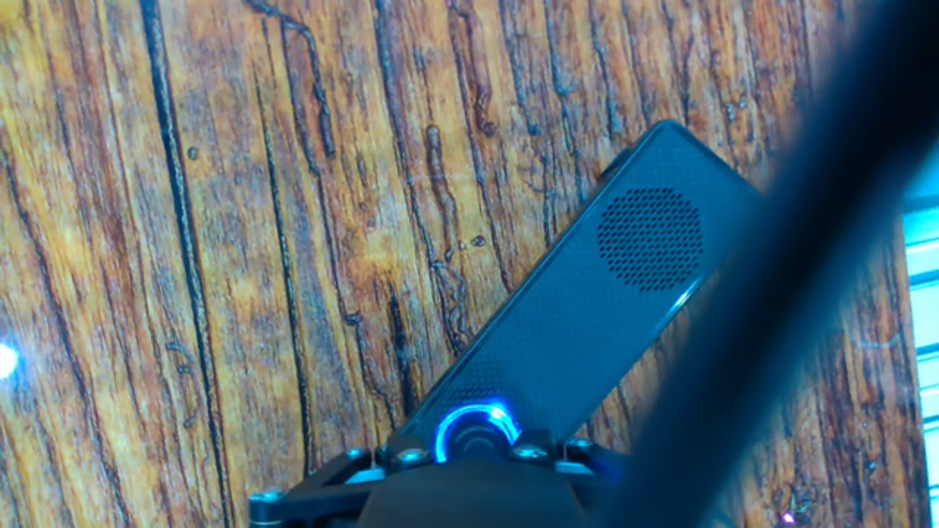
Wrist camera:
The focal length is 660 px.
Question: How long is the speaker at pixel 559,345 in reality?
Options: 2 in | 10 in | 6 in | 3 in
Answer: 6 in

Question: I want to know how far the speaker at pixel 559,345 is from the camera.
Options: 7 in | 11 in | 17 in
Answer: 11 in

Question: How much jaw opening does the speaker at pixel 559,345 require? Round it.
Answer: 2 in

